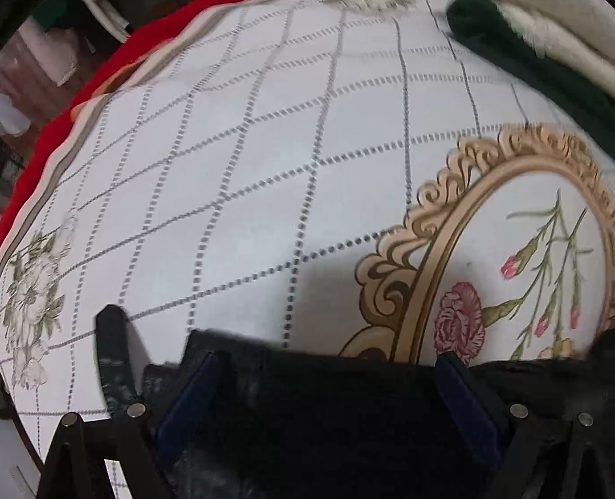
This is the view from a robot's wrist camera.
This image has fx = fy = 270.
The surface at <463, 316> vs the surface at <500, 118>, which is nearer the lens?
the surface at <463, 316>
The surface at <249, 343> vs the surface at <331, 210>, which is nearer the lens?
the surface at <249, 343>
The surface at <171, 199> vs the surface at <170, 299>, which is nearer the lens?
the surface at <170, 299>
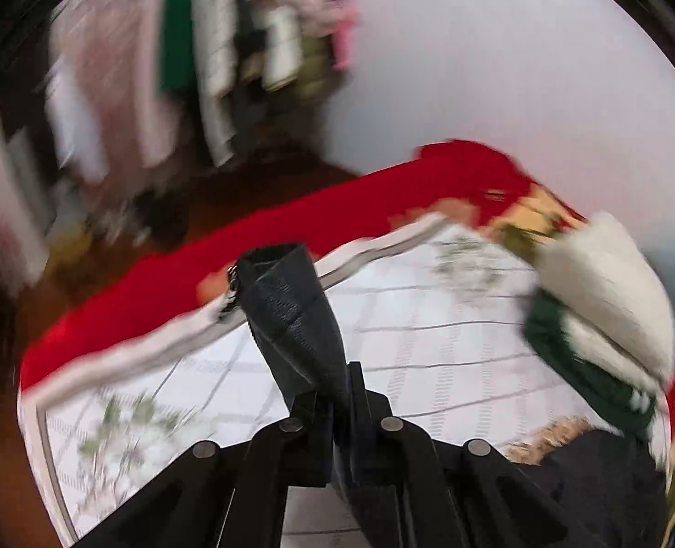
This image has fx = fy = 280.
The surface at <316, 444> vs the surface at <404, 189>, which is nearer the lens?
the surface at <316, 444>
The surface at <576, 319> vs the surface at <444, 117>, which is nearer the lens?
the surface at <576, 319>
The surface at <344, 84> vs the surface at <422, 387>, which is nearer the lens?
the surface at <422, 387>
